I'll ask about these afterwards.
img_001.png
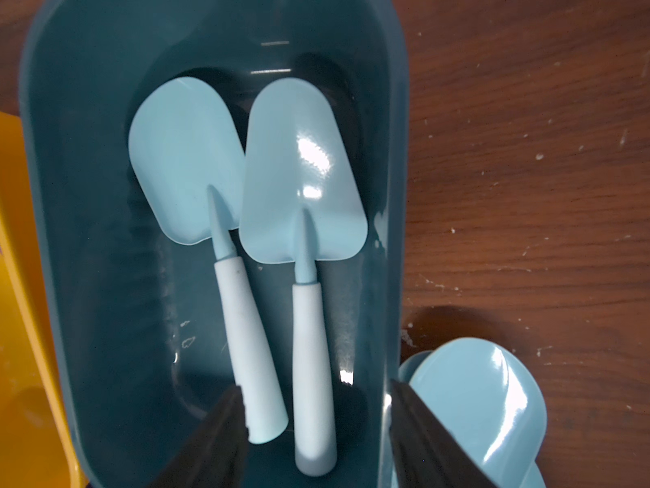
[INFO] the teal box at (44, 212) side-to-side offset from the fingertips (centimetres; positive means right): -12.9
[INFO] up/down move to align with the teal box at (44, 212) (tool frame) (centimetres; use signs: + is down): -4.2
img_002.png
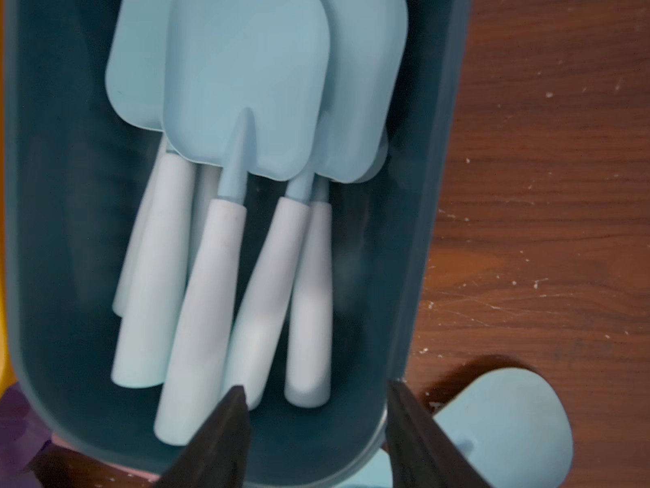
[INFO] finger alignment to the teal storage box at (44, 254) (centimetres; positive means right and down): (-12.4, -2.8)
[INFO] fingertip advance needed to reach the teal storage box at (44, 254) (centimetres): 4.9
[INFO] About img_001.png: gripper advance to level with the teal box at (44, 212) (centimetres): 6.2
